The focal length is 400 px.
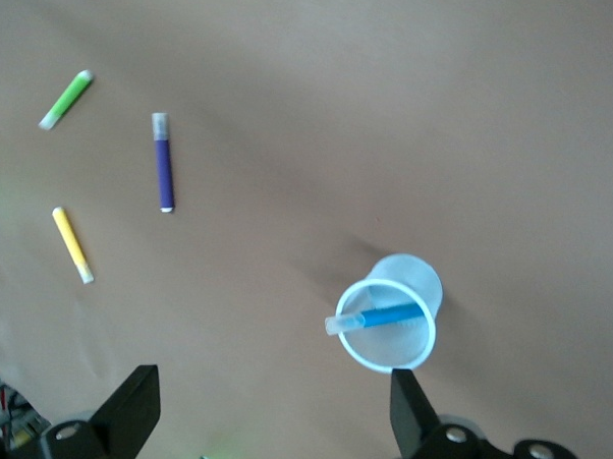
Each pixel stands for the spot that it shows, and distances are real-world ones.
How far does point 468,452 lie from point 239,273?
0.446m

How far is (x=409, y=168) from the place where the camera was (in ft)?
1.330

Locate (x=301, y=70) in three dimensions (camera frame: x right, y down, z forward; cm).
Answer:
(-0.5, -17.4, 43.3)

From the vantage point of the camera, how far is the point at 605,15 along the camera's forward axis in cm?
31.8

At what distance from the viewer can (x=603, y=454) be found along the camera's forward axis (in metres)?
0.383

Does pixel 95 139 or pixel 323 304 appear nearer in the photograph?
pixel 323 304

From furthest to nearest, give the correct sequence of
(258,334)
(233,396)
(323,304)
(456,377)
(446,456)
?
(233,396) > (258,334) > (323,304) > (456,377) > (446,456)

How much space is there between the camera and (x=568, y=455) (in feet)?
0.312

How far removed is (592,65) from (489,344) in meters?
0.273

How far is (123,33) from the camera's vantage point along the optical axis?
0.525 meters

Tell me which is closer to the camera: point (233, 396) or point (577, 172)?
point (577, 172)

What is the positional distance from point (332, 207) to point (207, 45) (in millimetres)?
249

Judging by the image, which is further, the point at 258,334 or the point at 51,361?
the point at 51,361

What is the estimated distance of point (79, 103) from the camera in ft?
1.922

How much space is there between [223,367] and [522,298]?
1.328ft

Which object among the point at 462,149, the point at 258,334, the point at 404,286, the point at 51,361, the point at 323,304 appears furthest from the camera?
the point at 51,361

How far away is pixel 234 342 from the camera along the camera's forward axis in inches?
21.76

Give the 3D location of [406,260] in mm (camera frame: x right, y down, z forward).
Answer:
(105, 32, 414)

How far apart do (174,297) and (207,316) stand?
62 mm

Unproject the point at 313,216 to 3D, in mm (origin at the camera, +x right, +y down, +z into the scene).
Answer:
(8, -15, 463)

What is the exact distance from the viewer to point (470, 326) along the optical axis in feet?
1.348

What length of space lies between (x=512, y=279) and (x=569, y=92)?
175 mm

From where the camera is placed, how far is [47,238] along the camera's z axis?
2.253 feet
